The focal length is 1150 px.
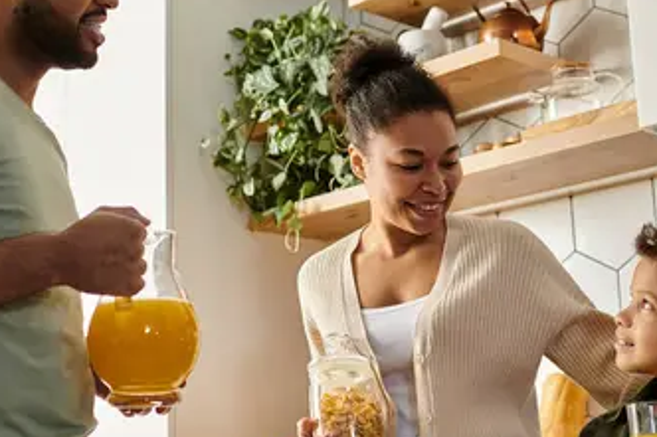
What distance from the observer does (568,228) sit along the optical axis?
7.81 feet

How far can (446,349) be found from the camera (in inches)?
59.7

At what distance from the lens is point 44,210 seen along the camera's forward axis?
4.20ft

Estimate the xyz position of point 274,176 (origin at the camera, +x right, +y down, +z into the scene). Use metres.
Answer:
(-0.12, -0.09, 2.55)

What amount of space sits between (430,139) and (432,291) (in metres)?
0.22

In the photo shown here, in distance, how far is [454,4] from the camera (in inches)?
102

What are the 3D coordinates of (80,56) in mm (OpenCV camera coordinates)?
(-299, -195, 1395)

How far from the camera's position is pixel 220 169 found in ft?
8.40

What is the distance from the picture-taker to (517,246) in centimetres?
158

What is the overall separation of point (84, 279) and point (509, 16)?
4.62 feet

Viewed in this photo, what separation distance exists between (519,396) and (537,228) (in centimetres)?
93

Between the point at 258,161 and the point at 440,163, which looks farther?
the point at 258,161

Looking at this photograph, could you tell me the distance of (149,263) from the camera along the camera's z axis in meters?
1.50

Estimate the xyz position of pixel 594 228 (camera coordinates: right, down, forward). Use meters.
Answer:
(0.54, 0.02, 2.33)

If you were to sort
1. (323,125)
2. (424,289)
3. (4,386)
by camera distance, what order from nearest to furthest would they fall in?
(4,386) < (424,289) < (323,125)

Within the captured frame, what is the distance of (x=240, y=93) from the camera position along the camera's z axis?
2.61 m

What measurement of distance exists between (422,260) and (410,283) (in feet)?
0.13

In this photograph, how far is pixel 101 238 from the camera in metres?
1.18

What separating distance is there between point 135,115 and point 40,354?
1390 millimetres

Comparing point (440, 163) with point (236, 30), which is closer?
point (440, 163)

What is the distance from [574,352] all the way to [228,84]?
1.28 meters

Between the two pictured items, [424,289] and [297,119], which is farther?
[297,119]

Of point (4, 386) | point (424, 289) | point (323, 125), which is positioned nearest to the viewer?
point (4, 386)
